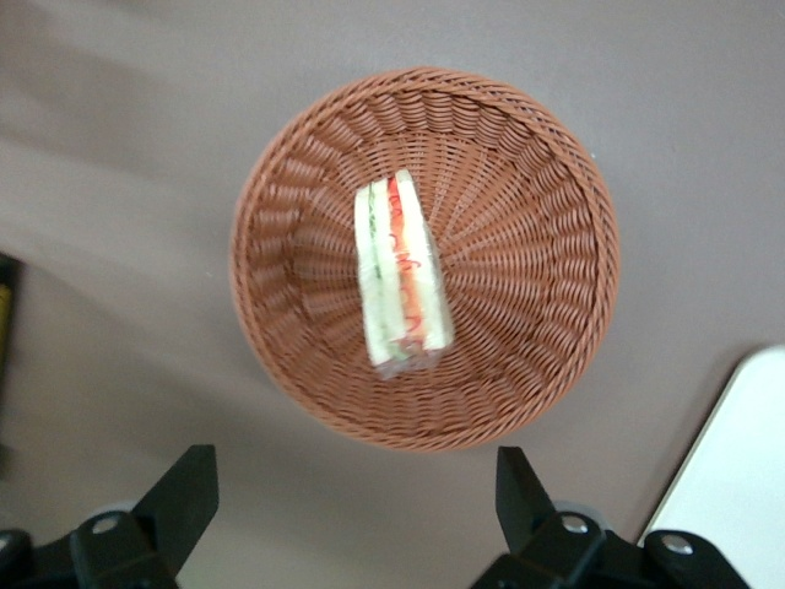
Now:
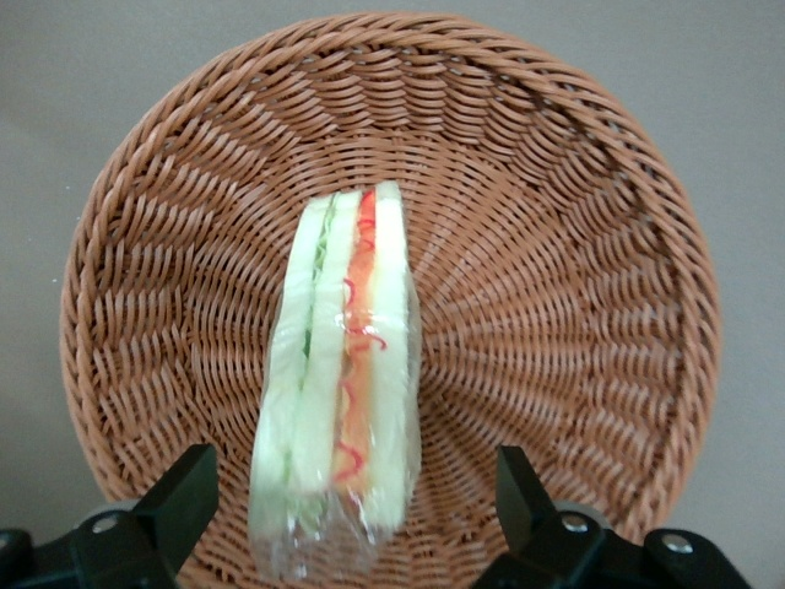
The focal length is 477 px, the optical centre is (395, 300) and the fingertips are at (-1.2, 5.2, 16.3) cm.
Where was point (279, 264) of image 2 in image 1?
[345, 233]
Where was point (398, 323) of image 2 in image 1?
[424, 251]
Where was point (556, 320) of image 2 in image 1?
[523, 231]
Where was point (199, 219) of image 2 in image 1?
[291, 216]
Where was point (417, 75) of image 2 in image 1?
[404, 103]
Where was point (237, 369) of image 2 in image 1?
[333, 304]
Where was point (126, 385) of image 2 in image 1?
[274, 324]
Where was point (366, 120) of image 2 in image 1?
[379, 133]
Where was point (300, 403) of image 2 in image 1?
[382, 301]
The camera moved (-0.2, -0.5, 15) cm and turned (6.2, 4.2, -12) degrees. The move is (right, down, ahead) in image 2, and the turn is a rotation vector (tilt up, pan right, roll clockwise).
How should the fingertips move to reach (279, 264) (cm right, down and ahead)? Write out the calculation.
Match in image 1: (345, 233)
Lens distortion: small
With the camera's turn undone = (345, 233) rotated by (-6.2, -4.2, 12) degrees = (320, 272)
Disparity in x = 320 - 279 = 41 px
Pixels from centre = 320 - 395 = -75 px
Depth = (focal length × move right - pixels from centre × move ahead) / disparity = (477 × (-0.2) - (-75) × 15) / 41 = (-95.4 - (-1125)) / 41 = 1029.6 / 41 = 25.1 cm
Right of the camera = (x - centre x) × depth / focal length = (279 - 395) × 25.1 / 477 = -6.1 cm
Down from the camera = (y - centre y) × depth / focal length = (264 - 300) × 25.1 / 477 = -1.9 cm
From the fingertips = (right, down, depth) - fingertips = (-6.1, -1.9, 25.1) - (-1.2, 5.2, 16.3) = (-4.9, -7.1, 8.8) cm
Is that point where the fingertips would close? no
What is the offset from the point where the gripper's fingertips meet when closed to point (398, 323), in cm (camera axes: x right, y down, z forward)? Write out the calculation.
Match in image 1: (424, 251)
Lens distortion: small, but there's too little parallax to triangulate reliably
Depth ≈ 17.1 cm
Right of the camera = (x - centre x) × depth / focal length = (398 - 395) × 17.1 / 477 = 0.1 cm
Down from the camera = (y - centre y) × depth / focal length = (323 - 300) × 17.1 / 477 = 0.8 cm
From the fingertips = (right, down, depth) - fingertips = (0.1, 0.8, 17.1) - (-1.2, 5.2, 16.3) = (1.3, -4.4, 0.8) cm
Is that point where the fingertips would close? no
